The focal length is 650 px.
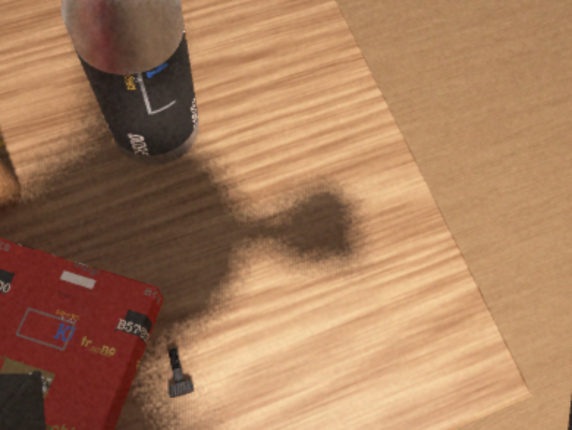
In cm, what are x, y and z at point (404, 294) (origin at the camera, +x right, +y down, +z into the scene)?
(7.4, 4.9, 41.0)

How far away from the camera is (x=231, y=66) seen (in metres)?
0.461

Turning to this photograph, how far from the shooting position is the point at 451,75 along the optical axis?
1456mm

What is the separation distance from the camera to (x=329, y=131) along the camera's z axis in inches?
17.61

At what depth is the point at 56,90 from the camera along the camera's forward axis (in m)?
0.448

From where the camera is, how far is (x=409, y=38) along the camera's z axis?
4.872ft

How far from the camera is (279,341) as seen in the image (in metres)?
0.396

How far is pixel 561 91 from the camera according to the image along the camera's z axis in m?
1.455

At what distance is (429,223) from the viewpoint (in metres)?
0.427

